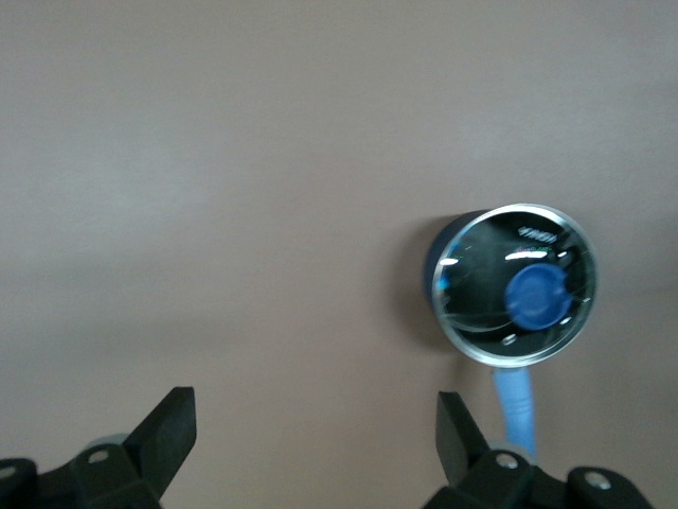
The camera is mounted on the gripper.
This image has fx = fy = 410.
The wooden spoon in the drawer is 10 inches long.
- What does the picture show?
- A small dark blue pot with a glass lid and a light blue handle sits on a plain beige-grey surface, with two black gripper fingers at the bottom edge.
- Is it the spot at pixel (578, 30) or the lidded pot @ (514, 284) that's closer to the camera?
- the lidded pot @ (514, 284)
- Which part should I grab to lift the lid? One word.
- Knob
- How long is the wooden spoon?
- The wooden spoon is 10 inches long.
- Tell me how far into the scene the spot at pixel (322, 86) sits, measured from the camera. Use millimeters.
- approximately 478 millimetres
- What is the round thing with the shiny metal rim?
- It is a glass lid on a small pot.
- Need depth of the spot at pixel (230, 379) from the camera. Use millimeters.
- approximately 524 millimetres
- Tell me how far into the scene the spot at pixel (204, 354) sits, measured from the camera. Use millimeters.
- approximately 519 millimetres
